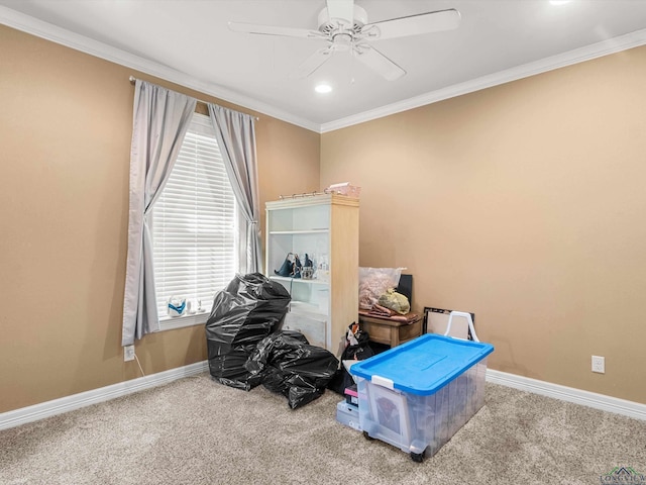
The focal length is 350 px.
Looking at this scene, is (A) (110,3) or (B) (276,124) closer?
(A) (110,3)

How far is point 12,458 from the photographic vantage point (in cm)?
202

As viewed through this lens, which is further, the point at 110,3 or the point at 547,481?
the point at 110,3

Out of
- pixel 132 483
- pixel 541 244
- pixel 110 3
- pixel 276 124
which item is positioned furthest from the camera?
pixel 276 124

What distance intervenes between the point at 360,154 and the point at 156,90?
7.29 feet

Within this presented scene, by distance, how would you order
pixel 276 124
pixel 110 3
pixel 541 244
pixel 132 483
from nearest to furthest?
pixel 132 483 < pixel 110 3 < pixel 541 244 < pixel 276 124

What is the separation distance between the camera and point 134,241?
2.83m

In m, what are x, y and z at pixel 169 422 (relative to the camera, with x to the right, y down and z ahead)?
(-1.05, 1.23, 2.41)

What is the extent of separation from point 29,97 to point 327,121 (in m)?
2.95

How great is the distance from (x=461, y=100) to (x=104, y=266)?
3.46 metres

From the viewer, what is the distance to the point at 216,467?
1938 mm

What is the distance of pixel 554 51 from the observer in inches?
109

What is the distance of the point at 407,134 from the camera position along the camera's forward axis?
3.79 metres

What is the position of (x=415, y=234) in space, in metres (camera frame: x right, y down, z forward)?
(0.97, -0.08, 3.71)

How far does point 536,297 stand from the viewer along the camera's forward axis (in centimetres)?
296

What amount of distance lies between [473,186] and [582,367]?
1705mm

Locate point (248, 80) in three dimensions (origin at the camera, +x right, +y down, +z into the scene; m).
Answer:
(-0.69, -1.51, 3.30)

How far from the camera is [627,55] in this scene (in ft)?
8.45

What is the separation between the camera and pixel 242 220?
3.69 meters

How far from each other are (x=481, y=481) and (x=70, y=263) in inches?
118

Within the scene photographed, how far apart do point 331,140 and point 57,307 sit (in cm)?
334

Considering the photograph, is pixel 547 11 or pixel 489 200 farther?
pixel 489 200

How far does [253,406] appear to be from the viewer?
8.61ft
